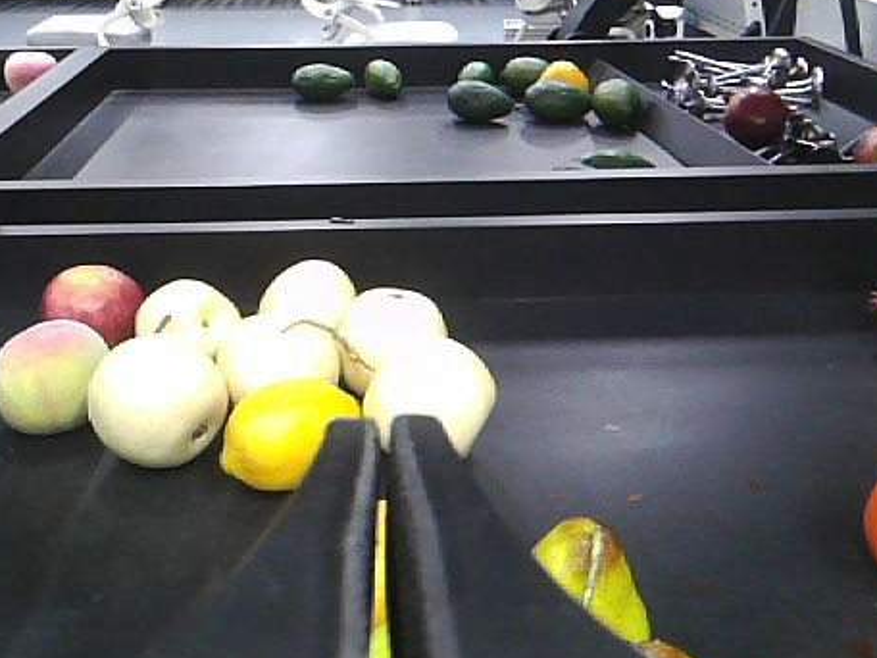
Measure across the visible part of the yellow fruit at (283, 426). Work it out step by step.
True size ≈ 7.7 cm
Edge pixels: (239, 478), (323, 380)
Size in pixels = √((323 - 239)² + (478 - 380)²) = 129 px
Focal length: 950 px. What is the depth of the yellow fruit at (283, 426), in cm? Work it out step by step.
Depth = focal length · true size / size in pixels = 950 · 7.7 / 129 = 56.7 cm
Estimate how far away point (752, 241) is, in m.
0.827
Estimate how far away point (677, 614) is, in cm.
49.0
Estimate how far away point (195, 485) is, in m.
0.598
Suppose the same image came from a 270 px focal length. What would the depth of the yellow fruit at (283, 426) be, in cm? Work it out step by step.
Depth = focal length · true size / size in pixels = 270 · 7.7 / 129 = 16.1 cm
